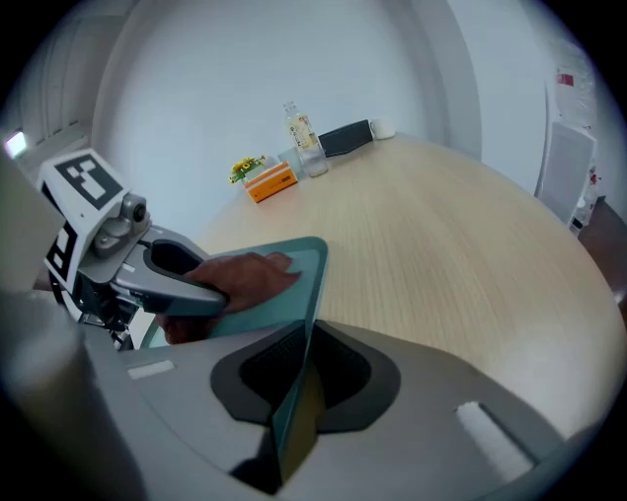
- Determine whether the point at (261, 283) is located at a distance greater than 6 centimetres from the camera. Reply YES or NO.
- YES
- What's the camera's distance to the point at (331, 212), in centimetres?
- Around 23.5 centimetres.
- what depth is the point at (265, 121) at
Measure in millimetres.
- The camera is 633 millimetres from the point at (265, 121).
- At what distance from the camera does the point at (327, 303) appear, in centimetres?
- It's 12.8 centimetres away.
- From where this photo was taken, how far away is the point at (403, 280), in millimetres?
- It's roughly 113 millimetres from the lens.
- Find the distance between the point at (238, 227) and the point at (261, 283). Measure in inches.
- approx 11.6 inches
